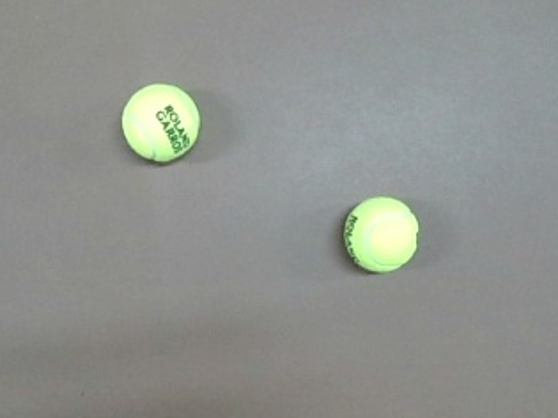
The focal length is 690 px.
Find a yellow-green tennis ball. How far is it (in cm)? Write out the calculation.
Location: (162, 114)
Edge pixels: (133, 95), (188, 150)
Apparent span = sqrt((188 - 133)^2 + (150 - 95)^2) = 78 px
Actual span ≈ 6.7 cm
Distance = focal length * actual span / apparent span = 690 * 6.7 / 78 = 59.3 cm
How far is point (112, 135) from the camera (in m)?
0.655
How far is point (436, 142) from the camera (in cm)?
65.0
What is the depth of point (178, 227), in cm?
66.3
